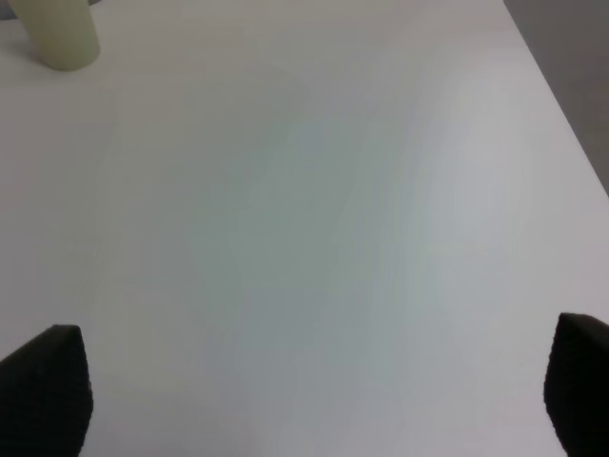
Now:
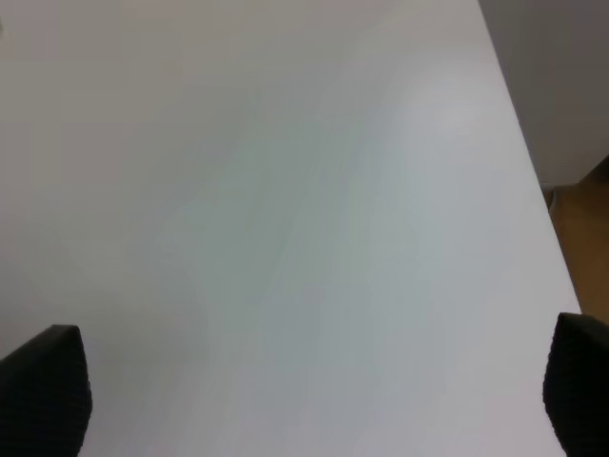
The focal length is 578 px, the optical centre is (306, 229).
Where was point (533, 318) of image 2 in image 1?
[573, 229]
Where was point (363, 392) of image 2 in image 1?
[415, 291]
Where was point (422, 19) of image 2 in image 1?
[444, 17]
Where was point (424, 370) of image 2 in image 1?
[472, 273]
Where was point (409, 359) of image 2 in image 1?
[456, 265]
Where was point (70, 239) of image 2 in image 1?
[153, 188]
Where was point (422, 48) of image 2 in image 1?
[446, 37]
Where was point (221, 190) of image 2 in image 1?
[277, 149]
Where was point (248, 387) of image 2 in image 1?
[310, 290]
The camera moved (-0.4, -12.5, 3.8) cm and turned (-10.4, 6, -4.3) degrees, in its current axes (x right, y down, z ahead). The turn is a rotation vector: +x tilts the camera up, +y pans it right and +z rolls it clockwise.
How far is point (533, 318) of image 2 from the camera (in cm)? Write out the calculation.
Match in image 1: (573, 229)
Lens distortion: small
Without the rotation = (573, 229) rotated by (10.4, -6, 4.3) degrees = (509, 143)
Disparity in y = 143 - 318 = -175 px
Pixels from centre = 143 - 229 = -86 px
Depth = (focal length * move down - pixels from centre * move ahead) / disparity = (578 * (-12.5) - (-86) * 3.8) / (-175) = (-7225 - (-326.8)) / (-175) = -6898.2 / (-175) = 39.4 cm
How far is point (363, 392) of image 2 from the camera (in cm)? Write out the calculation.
Match in image 1: (415, 291)
Lens distortion: small
Without the rotation = (415, 291) rotated by (10.4, -6, 4.3) degrees = (352, 191)
Disparity in y = 191 - 392 = -201 px
Pixels from centre = 191 - 229 = -38 px
Depth = (focal length * move down - pixels from centre * move ahead) / disparity = (578 * (-12.5) - (-38) * 3.8) / (-201) = (-7225 - (-144.4)) / (-201) = -7080.6 / (-201) = 35.2 cm
